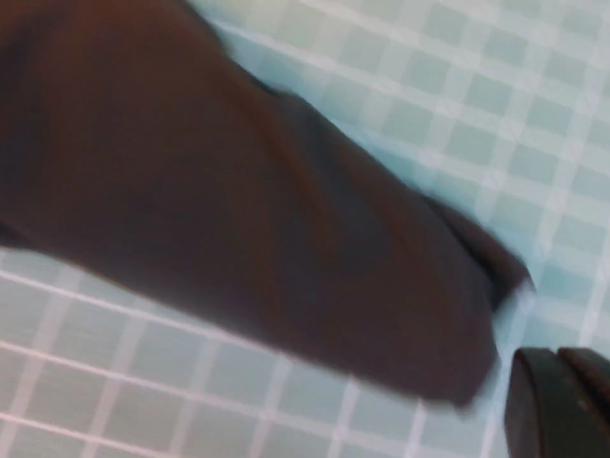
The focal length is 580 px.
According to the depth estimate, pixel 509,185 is 347 millimeters from the camera.
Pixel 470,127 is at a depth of 350 millimeters.
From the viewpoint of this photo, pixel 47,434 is 312 millimeters away.
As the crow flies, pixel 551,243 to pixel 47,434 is 303 millimeters.
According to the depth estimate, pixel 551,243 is 343 millimeters from the camera.
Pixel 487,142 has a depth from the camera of 350 millimeters.
